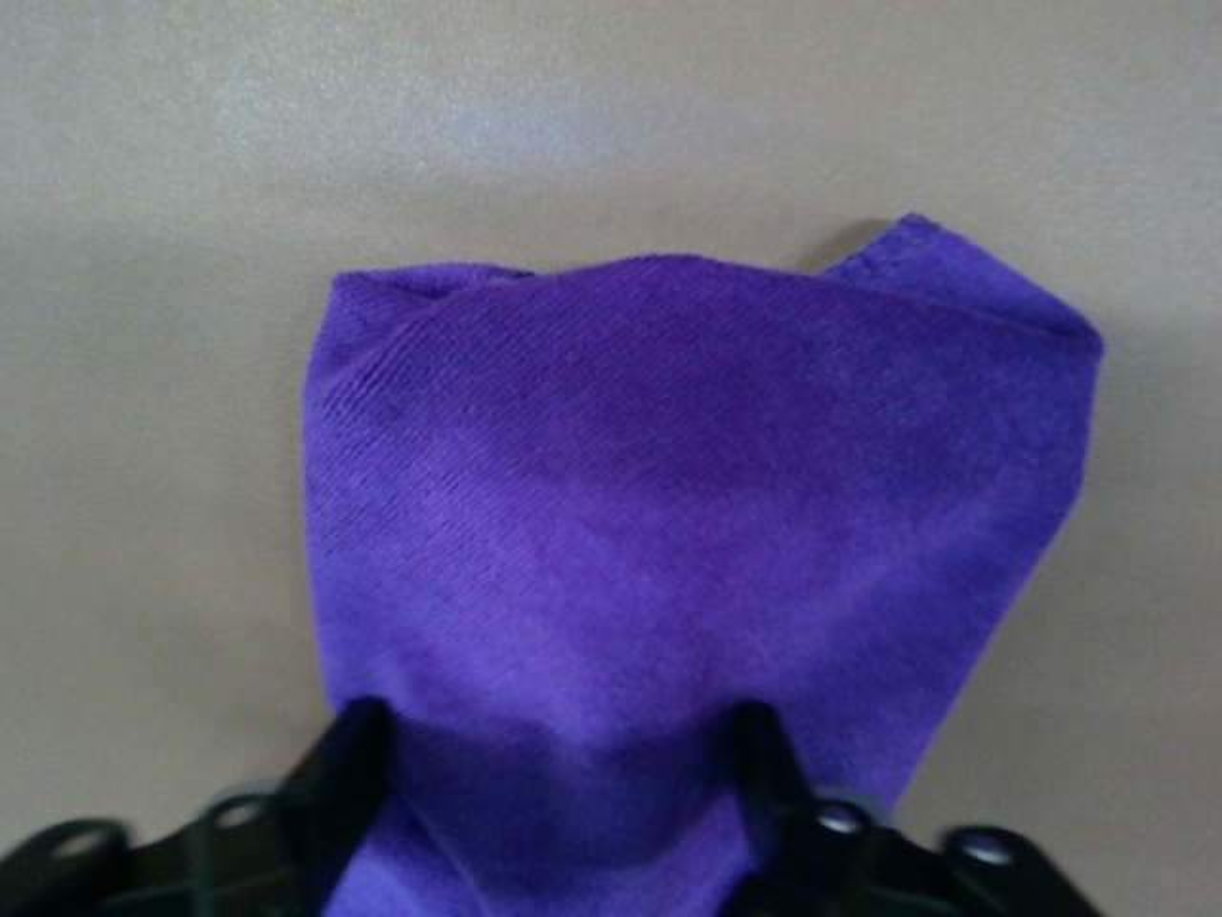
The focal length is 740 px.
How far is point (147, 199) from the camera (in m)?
0.132
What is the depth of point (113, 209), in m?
0.133
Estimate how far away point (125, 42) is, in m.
0.125
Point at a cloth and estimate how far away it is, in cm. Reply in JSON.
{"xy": [707, 480], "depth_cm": 12.1}
